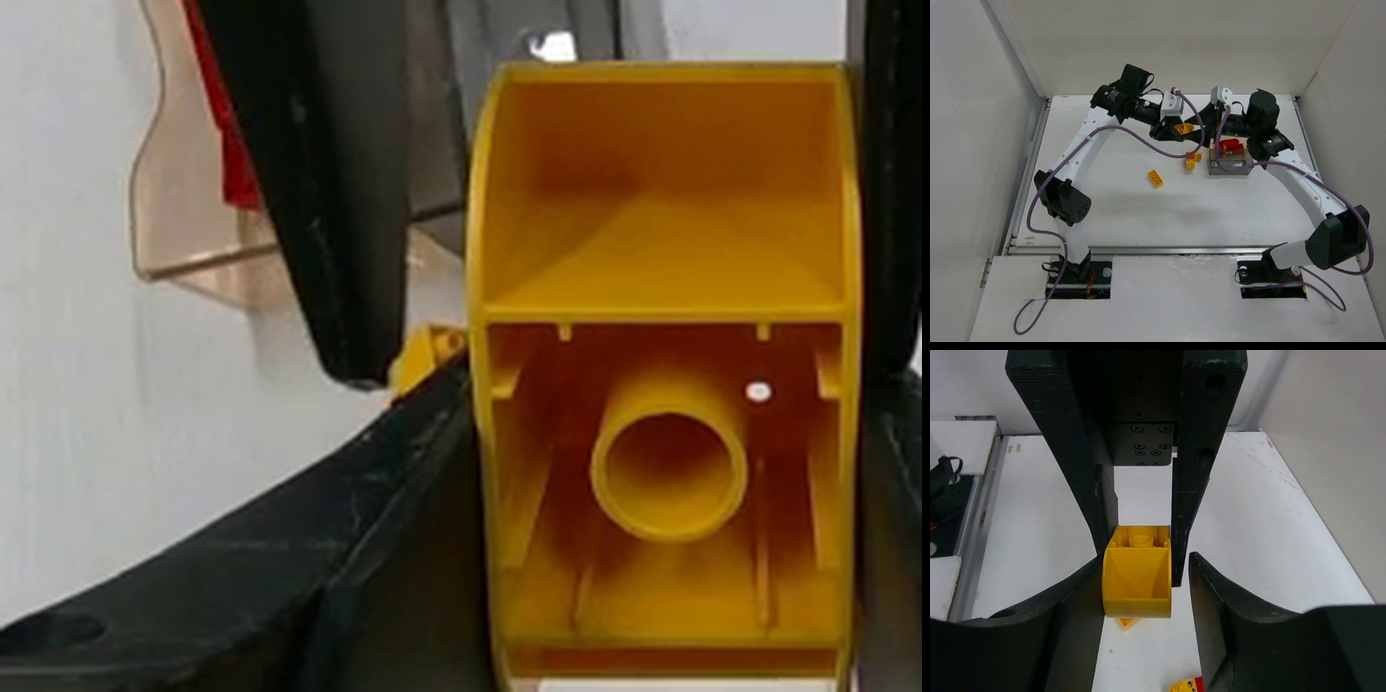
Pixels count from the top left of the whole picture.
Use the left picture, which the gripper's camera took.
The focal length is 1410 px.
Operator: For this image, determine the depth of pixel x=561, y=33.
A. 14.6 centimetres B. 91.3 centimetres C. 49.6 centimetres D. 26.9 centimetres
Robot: C
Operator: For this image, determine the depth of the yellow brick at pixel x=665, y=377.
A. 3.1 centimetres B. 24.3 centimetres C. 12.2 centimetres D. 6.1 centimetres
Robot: C
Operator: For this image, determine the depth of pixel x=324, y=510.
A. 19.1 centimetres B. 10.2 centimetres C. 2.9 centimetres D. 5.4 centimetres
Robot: B
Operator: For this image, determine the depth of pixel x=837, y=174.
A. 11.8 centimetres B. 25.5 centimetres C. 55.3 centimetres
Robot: A
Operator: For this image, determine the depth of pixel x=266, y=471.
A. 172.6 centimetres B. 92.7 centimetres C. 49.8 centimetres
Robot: C
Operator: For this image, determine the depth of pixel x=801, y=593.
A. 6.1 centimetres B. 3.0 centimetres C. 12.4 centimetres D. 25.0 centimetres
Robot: C
